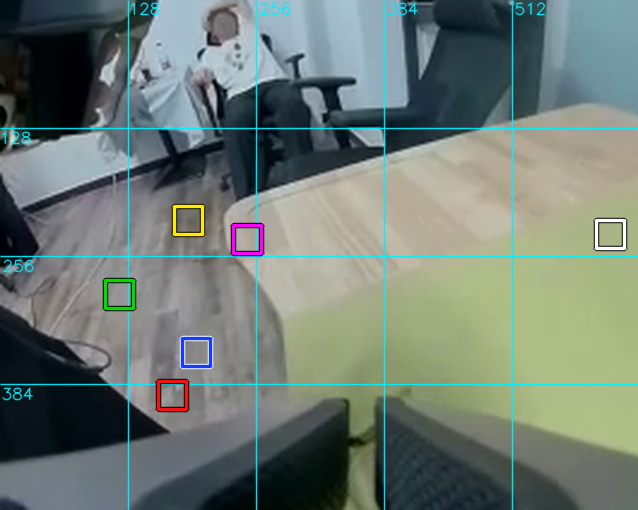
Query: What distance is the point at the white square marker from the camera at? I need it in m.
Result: Approx. 0.32 m
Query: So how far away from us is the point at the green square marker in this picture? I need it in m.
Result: Approx. 1.60 m
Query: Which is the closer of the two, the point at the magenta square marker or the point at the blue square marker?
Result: The point at the magenta square marker
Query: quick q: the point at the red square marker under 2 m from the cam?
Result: Yes
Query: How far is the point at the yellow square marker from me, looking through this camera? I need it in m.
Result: Approx. 2.00 m
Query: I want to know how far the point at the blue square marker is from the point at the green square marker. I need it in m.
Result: Approx. 0.60 m
